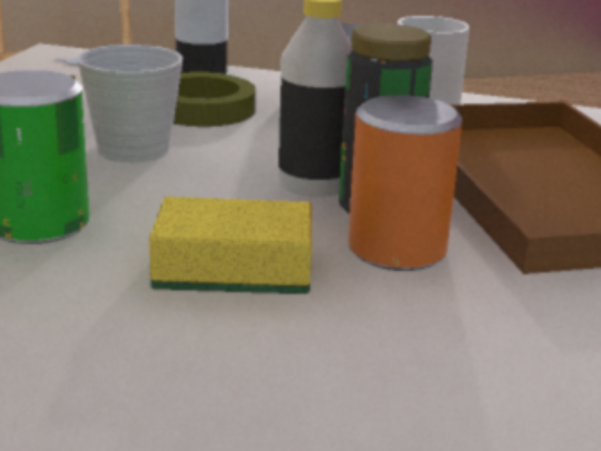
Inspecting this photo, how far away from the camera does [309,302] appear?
0.620m

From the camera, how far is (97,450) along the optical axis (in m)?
0.479

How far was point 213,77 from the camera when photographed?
99.6 centimetres

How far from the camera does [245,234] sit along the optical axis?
2.035 feet

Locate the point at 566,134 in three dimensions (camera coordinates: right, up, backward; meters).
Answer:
(0.271, 0.093, -0.938)

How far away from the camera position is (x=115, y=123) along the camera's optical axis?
0.811 m

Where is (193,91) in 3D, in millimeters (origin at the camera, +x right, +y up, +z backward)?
(-114, 143, -1001)

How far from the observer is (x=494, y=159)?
0.865m

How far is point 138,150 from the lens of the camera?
32.52 inches

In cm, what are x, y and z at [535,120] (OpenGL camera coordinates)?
(24.3, 10.9, -95.1)

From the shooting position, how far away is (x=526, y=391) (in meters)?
0.535

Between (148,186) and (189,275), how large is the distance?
0.602 ft

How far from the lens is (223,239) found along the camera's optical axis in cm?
61.3
